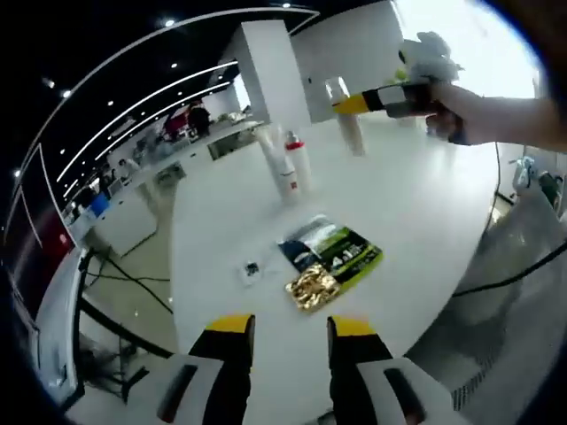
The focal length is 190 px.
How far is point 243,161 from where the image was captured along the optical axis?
0.79 m

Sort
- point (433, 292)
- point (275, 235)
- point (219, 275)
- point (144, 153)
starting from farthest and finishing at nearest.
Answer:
1. point (144, 153)
2. point (275, 235)
3. point (219, 275)
4. point (433, 292)

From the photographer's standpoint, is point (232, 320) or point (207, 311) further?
point (207, 311)

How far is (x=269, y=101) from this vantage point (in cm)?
215.6

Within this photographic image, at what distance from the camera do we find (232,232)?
1.317 feet

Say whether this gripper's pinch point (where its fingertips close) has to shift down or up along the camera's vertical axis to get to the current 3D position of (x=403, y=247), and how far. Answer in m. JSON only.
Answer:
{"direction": "up", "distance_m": 0.023}

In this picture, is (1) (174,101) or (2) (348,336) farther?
(1) (174,101)

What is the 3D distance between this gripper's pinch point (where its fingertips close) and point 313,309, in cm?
12.1

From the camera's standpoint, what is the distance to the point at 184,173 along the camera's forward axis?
6.478ft

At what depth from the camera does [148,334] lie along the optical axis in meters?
1.01

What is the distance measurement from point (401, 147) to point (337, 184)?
384 millimetres

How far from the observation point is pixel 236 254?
0.34 metres

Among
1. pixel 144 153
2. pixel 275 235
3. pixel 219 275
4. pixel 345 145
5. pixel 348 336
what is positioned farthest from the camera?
pixel 144 153

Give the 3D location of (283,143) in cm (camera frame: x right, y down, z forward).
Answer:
(-2.1, -18.2, 36.5)

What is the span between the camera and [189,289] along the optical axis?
30.3 cm

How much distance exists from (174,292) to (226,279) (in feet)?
0.40

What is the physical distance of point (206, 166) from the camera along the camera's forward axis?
3.121 ft

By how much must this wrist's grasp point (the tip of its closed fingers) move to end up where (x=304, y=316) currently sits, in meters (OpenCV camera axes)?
(0.017, 0.061, 0.101)

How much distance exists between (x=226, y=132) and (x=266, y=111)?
661 millimetres

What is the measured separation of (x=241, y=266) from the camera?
0.32 metres

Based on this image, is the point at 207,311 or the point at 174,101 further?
the point at 174,101

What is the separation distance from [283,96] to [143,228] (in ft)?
9.00

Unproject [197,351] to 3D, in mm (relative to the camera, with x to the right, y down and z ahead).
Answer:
(-43, 55, 63)

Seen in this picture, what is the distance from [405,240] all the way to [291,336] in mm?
232

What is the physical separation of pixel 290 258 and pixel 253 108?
3.02 metres

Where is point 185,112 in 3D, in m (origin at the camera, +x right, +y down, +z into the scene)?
(-2.642, -2.898, 3.381)

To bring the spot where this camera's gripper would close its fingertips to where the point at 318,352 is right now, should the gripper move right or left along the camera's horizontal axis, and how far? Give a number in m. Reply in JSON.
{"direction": "right", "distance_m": 0.032}
